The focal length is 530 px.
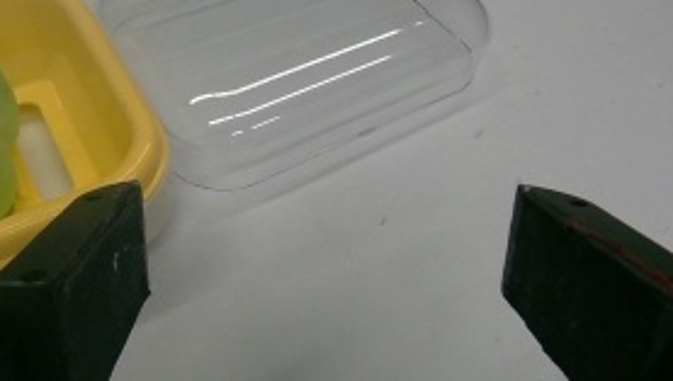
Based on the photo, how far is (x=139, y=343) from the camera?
0.204 metres

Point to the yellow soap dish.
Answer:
(105, 100)

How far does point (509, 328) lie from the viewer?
24.3 centimetres

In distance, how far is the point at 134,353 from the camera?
201 millimetres

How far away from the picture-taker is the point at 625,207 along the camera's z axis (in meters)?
0.287

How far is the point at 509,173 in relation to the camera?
0.950ft

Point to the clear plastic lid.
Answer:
(307,42)
